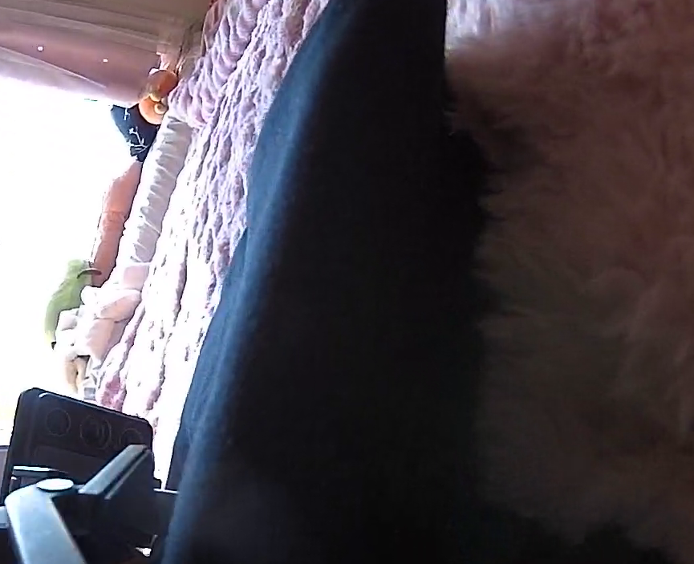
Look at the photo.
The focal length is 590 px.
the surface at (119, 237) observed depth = 2.23 meters
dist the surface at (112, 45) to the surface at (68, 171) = 0.77 meters
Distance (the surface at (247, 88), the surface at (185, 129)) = 1.23 meters
